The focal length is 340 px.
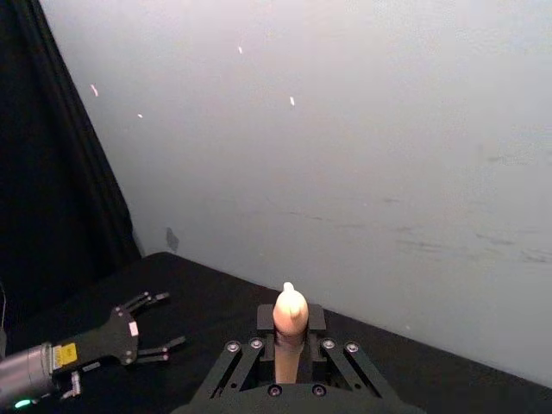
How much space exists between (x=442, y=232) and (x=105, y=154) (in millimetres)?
890

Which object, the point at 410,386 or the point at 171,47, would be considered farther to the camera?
the point at 171,47

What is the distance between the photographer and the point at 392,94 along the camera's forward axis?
38.6cm

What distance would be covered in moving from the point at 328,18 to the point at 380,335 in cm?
44.4

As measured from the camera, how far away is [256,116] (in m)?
0.532

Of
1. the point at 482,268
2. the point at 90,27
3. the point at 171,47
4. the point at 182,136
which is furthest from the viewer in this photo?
the point at 90,27

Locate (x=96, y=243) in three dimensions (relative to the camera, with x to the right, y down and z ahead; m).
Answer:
(-0.527, 0.108, 1.000)

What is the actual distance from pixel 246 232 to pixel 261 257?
58mm

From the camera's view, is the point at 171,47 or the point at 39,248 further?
the point at 39,248

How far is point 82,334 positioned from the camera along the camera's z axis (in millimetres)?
417

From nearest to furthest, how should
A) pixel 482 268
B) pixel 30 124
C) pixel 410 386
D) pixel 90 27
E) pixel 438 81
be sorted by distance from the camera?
1. pixel 438 81
2. pixel 482 268
3. pixel 410 386
4. pixel 90 27
5. pixel 30 124

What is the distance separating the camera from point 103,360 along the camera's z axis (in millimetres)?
405

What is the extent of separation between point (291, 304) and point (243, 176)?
48.0 centimetres

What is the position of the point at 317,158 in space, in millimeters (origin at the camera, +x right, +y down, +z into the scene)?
(63, -70, 489)

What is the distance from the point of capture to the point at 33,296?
89.8 cm

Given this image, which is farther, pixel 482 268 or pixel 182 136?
pixel 182 136

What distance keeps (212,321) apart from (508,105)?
54.8 centimetres

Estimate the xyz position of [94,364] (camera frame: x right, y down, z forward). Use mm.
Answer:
(-214, 187, 400)

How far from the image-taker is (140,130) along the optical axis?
77.9cm

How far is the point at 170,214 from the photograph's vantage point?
847 millimetres

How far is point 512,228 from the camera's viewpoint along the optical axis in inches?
14.18

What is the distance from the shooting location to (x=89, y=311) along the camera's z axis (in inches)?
29.06

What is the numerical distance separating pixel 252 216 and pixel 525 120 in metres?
0.438
